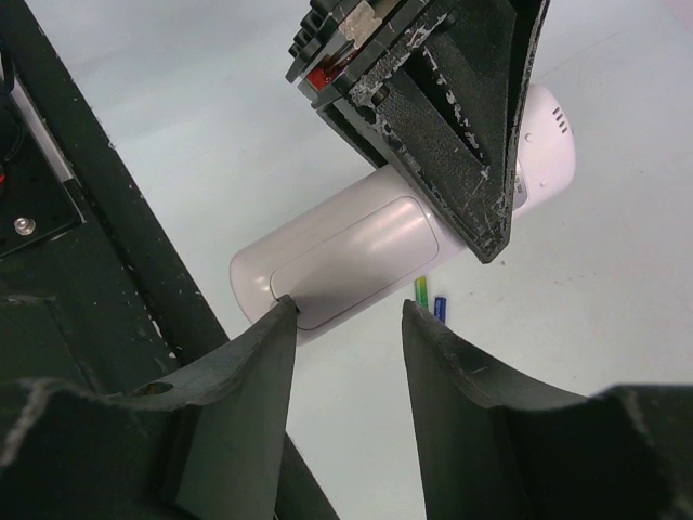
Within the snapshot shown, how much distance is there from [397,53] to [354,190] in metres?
0.051

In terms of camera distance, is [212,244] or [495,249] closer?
[495,249]

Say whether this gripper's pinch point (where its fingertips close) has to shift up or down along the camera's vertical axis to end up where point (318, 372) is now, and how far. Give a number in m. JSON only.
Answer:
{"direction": "down", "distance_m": 0.072}

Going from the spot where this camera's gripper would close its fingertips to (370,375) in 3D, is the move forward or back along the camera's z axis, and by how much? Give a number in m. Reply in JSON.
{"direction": "forward", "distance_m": 0.200}

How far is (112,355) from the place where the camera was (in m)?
0.318

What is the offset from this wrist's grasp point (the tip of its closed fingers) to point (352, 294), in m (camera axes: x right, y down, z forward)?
(0.002, -0.006, 0.003)

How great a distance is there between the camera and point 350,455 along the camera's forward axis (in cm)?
32.8

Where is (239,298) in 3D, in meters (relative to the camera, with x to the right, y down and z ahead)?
(-0.040, 0.013, 0.151)

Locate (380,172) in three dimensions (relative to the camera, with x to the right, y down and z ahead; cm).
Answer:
(1.1, -3.3, 15.4)

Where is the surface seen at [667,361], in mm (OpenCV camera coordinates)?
(299, 93, 396)

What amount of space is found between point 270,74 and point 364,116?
341 mm

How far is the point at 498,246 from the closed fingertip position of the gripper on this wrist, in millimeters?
60

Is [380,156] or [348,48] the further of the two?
[380,156]

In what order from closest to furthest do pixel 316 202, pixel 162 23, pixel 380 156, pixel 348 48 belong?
pixel 348 48, pixel 380 156, pixel 316 202, pixel 162 23

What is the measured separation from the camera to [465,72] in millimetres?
129

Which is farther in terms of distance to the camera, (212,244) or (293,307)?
(212,244)

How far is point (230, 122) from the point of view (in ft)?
1.298

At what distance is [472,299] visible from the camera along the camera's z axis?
15.13 inches

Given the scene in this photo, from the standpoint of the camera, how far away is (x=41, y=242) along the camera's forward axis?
1.094 feet

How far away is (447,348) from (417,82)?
8.1 cm

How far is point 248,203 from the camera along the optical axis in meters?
0.375

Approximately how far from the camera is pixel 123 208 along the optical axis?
35.9 cm

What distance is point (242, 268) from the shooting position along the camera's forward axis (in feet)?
0.492

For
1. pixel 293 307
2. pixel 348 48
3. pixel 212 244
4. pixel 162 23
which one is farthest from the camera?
pixel 162 23

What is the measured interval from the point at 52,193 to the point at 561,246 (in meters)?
0.461

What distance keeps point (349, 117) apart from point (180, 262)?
0.872 ft

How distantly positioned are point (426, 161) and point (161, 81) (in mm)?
361
